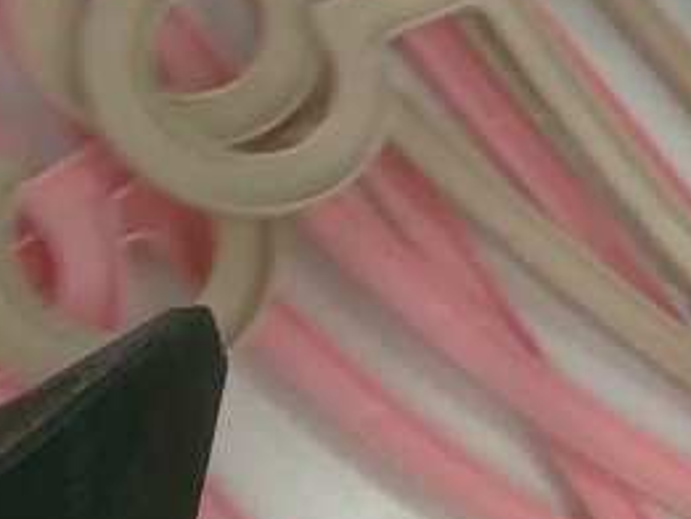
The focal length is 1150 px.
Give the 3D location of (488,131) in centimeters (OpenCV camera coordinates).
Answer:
(4.4, -3.9, 34.3)

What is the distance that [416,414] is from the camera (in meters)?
0.319

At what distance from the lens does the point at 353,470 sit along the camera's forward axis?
326 millimetres

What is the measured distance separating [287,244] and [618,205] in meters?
0.104

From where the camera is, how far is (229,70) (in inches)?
12.63

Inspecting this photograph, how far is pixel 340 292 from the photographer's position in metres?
0.318

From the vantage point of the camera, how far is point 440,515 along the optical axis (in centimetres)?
32.9

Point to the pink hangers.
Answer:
(522,417)

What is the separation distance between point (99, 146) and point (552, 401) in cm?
14.0

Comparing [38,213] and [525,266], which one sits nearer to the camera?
[38,213]

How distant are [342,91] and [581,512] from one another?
13.9 centimetres

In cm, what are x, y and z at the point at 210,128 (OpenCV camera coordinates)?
(-3.3, -3.4, 30.2)

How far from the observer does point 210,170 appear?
0.294 m

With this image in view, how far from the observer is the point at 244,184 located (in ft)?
0.972

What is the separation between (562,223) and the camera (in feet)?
1.126

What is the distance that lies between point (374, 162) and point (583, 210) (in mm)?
68

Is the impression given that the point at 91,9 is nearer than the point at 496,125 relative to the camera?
Yes

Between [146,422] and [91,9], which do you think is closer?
[146,422]
